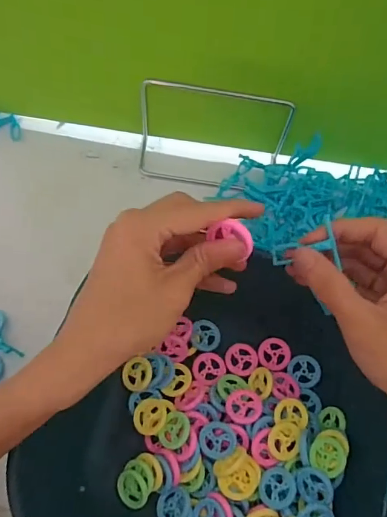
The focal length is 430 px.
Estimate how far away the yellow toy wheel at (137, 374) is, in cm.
37.6
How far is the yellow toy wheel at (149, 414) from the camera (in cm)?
36.4
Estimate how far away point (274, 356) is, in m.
0.39
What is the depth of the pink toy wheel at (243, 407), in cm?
36.2
